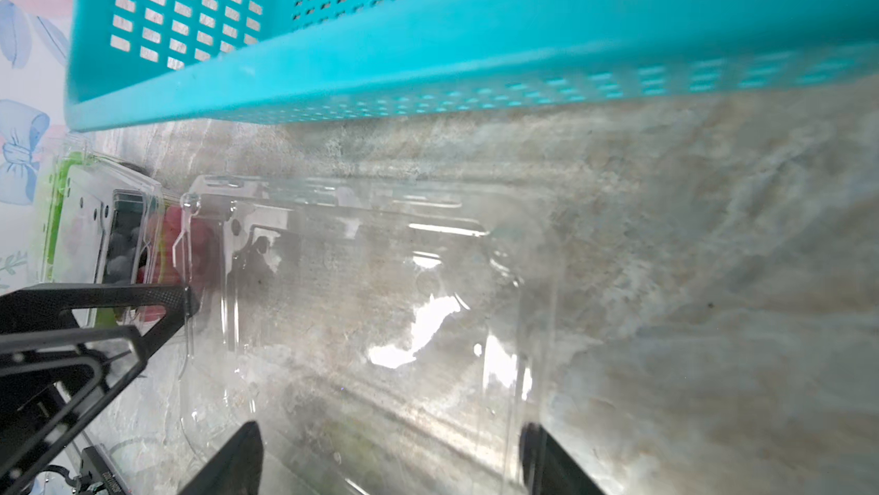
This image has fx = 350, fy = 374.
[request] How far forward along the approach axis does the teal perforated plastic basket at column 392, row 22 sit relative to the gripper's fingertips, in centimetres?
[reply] 1.6 cm more.
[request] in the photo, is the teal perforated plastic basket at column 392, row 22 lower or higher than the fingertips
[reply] The teal perforated plastic basket at column 392, row 22 is higher in the photo.
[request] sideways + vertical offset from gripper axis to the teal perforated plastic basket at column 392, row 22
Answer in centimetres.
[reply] It's 0.3 cm left and 9.3 cm up.
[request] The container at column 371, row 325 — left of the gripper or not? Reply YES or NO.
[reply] YES
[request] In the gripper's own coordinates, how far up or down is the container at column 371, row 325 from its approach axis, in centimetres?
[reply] You'd move 4.4 cm down.
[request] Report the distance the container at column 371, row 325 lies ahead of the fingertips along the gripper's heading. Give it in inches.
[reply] Approx. 3.9 in.
